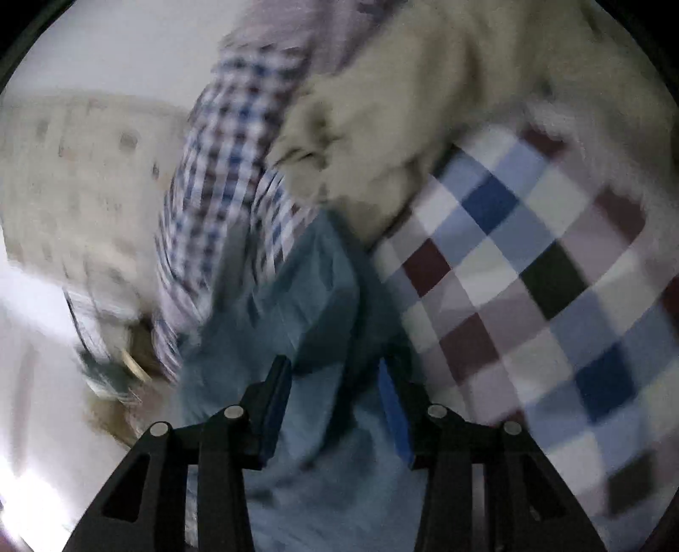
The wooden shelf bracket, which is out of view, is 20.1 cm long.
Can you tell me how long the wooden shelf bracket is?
The wooden shelf bracket is 20.1 cm long.

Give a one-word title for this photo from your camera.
Laundry

So how far away from us is the sheet at <530, 276> in this picture, in centimetres? No need to be exact. Reply in plain English.
The sheet at <530, 276> sits about 9 cm away.

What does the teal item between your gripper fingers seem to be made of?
It seems to be made of soft fabric.

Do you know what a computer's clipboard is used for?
It temporarily holds copied or cut data so that it can be pasted elsewhere.

What's the distance from my viewpoint to the beige garment at <424, 106>, in centimetres? No need to be exact. Reply in plain English.
It's roughly 10 cm from the lens.

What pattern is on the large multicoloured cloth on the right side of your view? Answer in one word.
Checked

